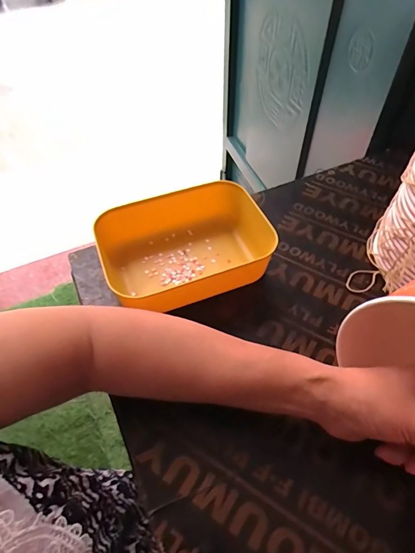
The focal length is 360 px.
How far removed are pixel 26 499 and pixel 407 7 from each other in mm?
781

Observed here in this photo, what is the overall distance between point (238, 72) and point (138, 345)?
1.132m

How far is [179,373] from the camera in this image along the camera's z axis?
0.973 ft

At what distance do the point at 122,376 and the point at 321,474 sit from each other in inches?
7.42

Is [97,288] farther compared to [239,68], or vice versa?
[239,68]

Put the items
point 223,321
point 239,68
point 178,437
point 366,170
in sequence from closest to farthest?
point 178,437 → point 223,321 → point 366,170 → point 239,68

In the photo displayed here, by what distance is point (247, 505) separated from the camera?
29.2cm

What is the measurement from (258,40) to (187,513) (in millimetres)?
1064

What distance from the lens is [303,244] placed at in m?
0.471

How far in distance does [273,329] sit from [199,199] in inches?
7.52

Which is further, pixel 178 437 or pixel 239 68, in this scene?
pixel 239 68

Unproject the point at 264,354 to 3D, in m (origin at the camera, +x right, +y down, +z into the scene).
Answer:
(0.048, 0.065, 0.298)

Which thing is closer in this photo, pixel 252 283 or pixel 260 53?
pixel 252 283

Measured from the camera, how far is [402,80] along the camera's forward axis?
21.11 inches

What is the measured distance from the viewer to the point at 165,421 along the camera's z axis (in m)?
0.339

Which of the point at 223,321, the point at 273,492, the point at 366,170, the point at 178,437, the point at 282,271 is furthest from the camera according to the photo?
the point at 366,170

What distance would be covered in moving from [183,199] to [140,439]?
281 mm

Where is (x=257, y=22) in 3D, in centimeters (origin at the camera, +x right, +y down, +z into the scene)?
(13.0, -66.1, 93.2)

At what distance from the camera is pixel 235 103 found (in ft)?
4.031

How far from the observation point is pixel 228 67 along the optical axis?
3.767 feet

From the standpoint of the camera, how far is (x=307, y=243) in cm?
47.1

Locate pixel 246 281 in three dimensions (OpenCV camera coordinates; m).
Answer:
(0.045, 0.005, 0.414)

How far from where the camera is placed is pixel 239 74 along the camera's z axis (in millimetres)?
1149
